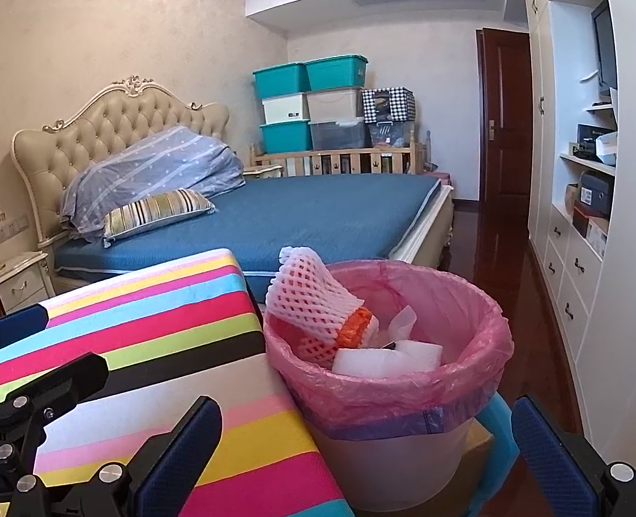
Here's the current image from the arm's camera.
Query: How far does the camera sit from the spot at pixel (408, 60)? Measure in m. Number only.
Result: 3.55
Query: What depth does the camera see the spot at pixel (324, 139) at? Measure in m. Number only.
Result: 3.46
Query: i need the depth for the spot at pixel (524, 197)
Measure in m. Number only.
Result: 3.31
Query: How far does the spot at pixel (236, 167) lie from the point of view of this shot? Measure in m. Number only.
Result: 2.54
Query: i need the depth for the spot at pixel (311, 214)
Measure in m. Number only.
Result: 1.40
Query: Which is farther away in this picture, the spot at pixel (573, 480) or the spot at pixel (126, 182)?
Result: spot at pixel (126, 182)
